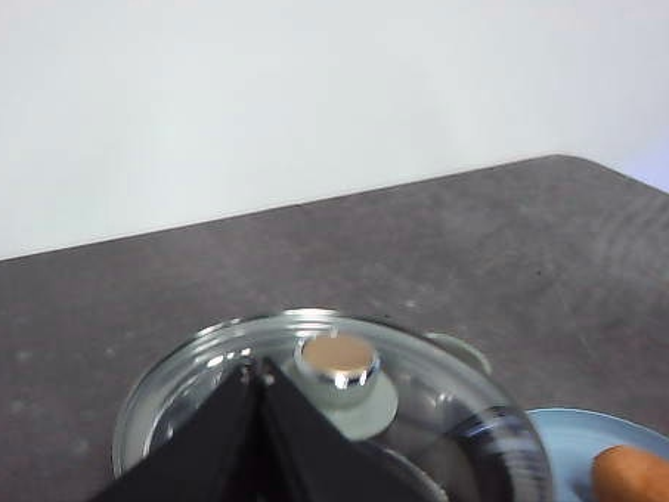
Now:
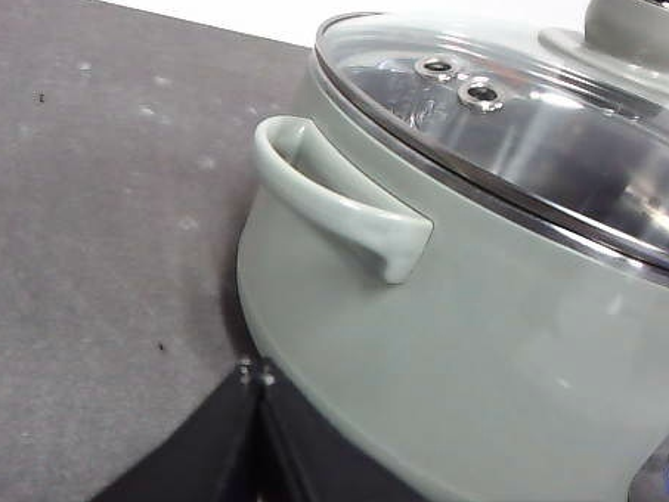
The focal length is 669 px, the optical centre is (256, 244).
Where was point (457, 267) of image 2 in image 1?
out of view
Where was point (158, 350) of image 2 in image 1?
out of view
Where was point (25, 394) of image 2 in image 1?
out of view
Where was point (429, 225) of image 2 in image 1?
out of view
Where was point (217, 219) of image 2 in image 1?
out of view
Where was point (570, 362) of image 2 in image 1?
out of view
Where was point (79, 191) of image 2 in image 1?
out of view
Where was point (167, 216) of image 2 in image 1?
out of view
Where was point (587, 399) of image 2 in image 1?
out of view
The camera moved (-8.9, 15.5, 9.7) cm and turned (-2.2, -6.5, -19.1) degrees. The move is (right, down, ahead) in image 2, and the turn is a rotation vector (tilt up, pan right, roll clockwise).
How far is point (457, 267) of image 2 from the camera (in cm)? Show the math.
Match in image 1: out of view, so can't triangulate
Depth by eye ≈ 20.7 cm
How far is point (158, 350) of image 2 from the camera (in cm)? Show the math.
Match in image 1: out of view, so can't triangulate
Depth by eye ≈ 30.3 cm
